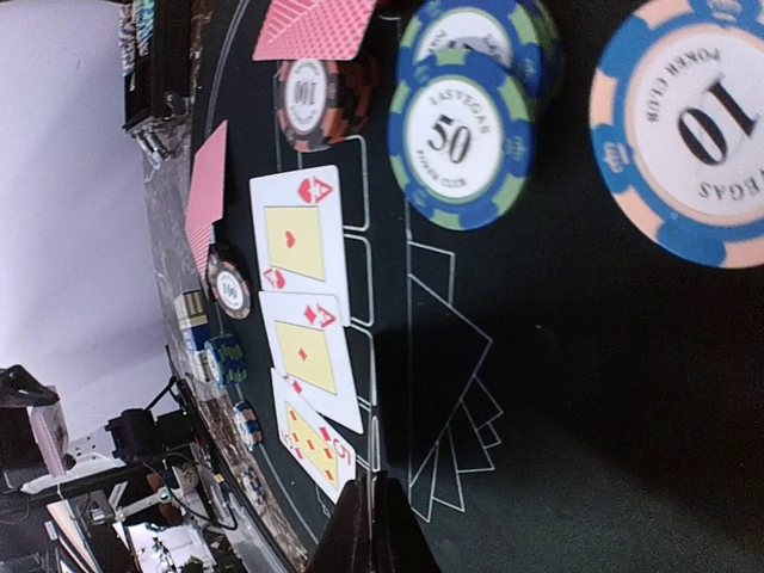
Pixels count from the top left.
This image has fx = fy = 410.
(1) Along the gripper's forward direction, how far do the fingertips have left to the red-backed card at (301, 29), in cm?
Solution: 8.0 centimetres.
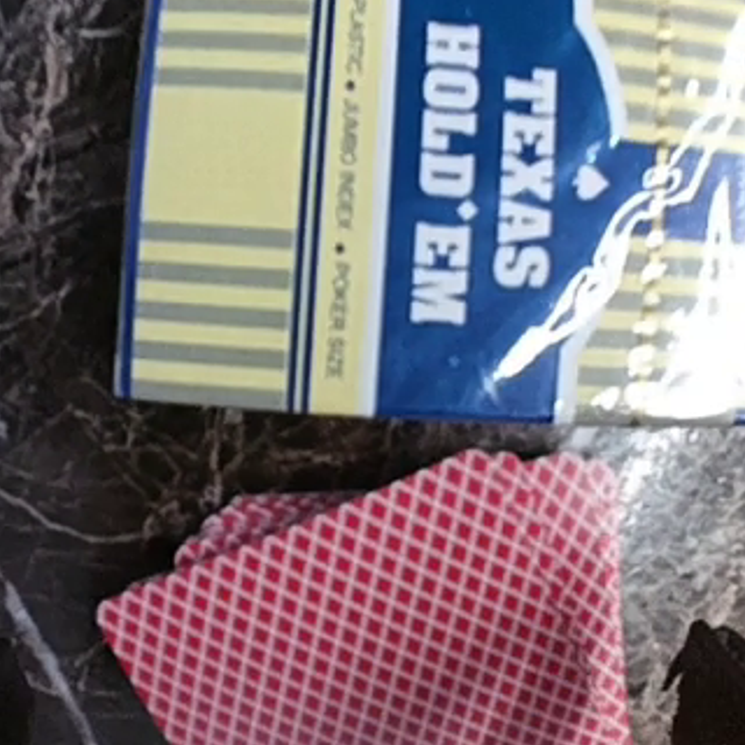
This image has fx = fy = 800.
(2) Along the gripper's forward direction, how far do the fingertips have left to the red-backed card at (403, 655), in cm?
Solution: 1.3 centimetres.
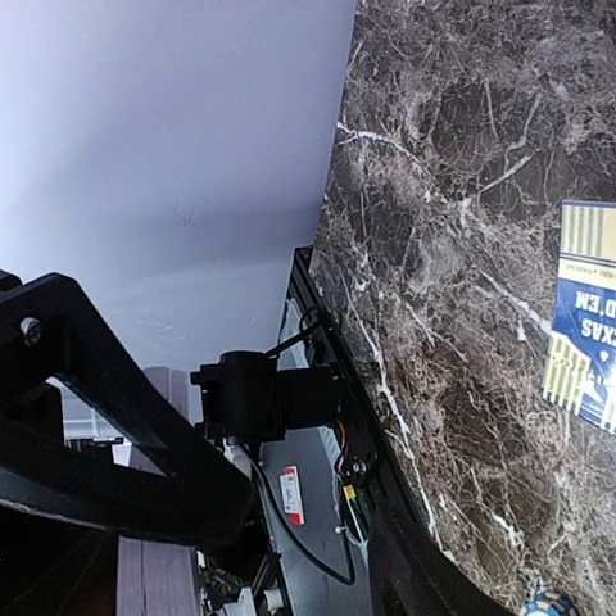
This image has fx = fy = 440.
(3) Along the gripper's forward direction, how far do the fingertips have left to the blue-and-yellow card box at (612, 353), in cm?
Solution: 5.0 centimetres.
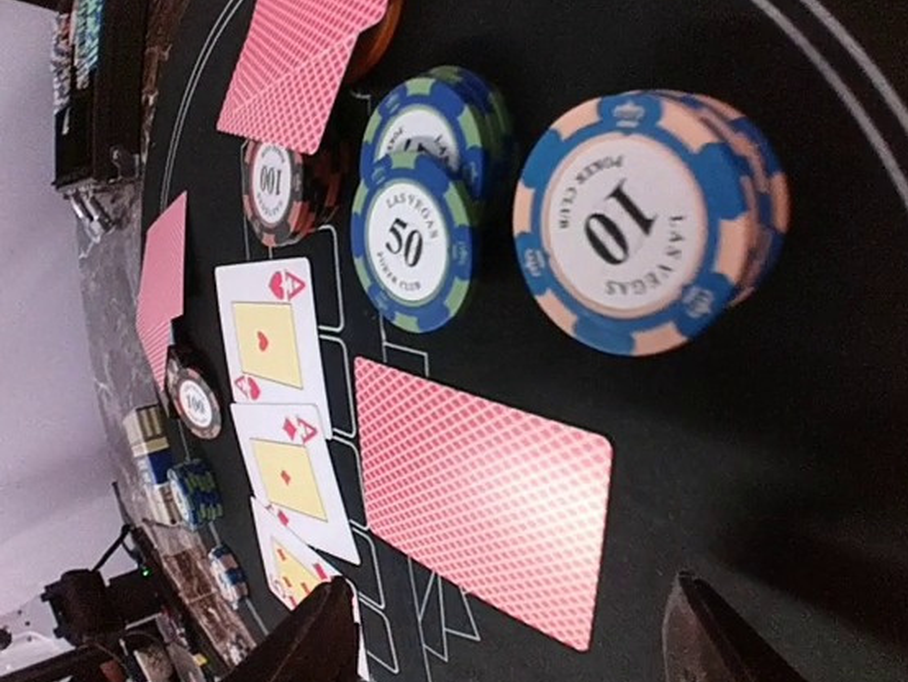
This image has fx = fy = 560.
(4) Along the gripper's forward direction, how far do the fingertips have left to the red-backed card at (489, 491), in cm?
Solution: 4.6 centimetres.
